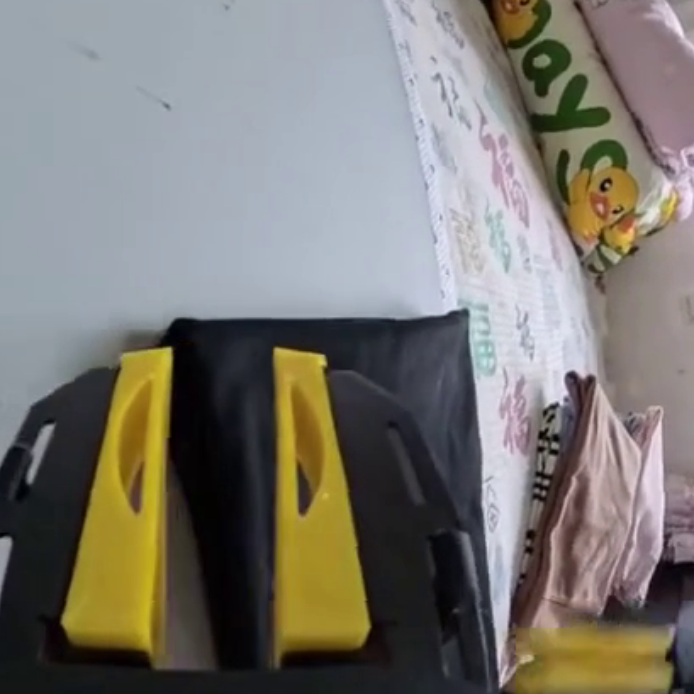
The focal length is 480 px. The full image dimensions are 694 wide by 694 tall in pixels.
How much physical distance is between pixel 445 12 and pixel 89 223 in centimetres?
104.0

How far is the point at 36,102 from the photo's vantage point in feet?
0.65

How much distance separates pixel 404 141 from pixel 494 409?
1.164ft

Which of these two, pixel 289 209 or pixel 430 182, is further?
pixel 430 182

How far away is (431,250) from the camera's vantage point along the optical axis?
0.53 m

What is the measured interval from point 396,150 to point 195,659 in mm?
504

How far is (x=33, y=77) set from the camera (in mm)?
197

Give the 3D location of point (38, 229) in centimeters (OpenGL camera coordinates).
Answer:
(-14.8, 5.9, -19.4)

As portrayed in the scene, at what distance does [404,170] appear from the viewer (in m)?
0.52

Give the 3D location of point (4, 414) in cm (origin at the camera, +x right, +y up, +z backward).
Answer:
(-14.9, -3.1, -17.1)

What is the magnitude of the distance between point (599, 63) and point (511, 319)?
3.248 feet

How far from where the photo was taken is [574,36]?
1.17 meters

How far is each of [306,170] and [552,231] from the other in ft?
3.27

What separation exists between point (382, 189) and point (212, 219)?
229 millimetres

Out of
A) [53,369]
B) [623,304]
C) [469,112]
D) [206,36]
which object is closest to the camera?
[53,369]

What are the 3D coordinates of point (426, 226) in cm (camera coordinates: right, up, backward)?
(9.3, 13.3, -53.1)

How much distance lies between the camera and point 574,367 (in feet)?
3.64

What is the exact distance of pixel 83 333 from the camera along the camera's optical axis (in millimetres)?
208

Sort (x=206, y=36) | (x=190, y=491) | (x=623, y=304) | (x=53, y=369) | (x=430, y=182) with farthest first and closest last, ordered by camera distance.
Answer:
(x=623, y=304) → (x=430, y=182) → (x=206, y=36) → (x=190, y=491) → (x=53, y=369)

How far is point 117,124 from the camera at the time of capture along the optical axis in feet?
0.78

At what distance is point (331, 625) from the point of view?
6.4 centimetres

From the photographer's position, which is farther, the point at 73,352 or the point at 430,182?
the point at 430,182

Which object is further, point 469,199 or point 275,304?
point 469,199
